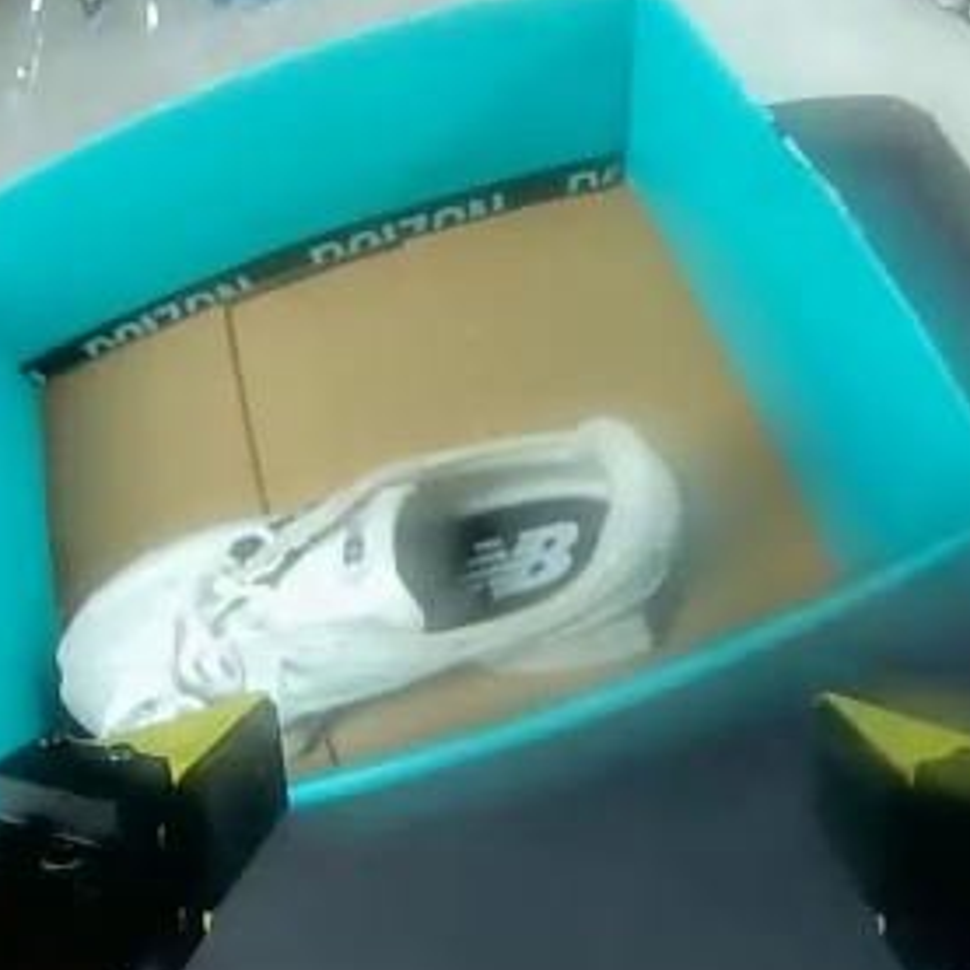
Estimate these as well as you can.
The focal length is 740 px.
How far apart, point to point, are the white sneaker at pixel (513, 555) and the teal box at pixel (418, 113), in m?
around 0.22 m
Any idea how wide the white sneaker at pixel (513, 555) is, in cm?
around 7 cm
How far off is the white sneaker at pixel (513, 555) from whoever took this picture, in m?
around 0.29 m
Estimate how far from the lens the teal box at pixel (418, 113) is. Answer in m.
around 0.33 m
